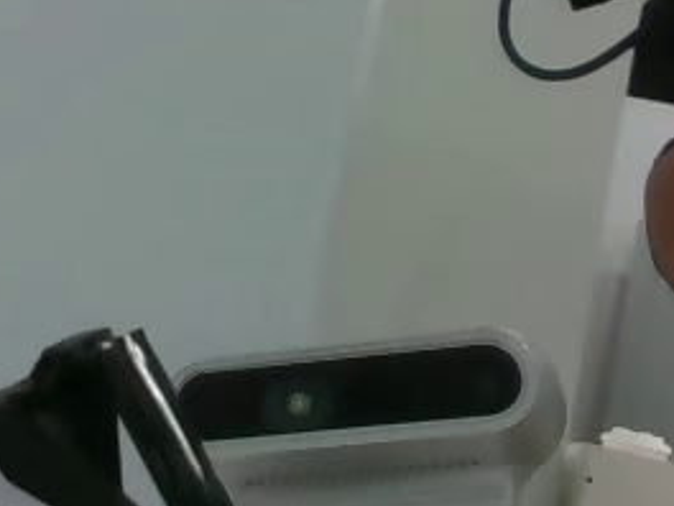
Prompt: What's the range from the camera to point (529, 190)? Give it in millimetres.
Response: Its depth is about 1799 millimetres.

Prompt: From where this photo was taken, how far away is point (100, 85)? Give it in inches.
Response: Roughly 30.1 inches from the viewpoint.

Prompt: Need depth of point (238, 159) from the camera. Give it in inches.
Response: Looks like 30.0 inches.

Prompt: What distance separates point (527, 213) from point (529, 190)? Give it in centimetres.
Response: Estimated: 2.7 centimetres.

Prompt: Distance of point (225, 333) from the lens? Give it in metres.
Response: That's 0.747 metres.

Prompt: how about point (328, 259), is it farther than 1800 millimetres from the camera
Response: no

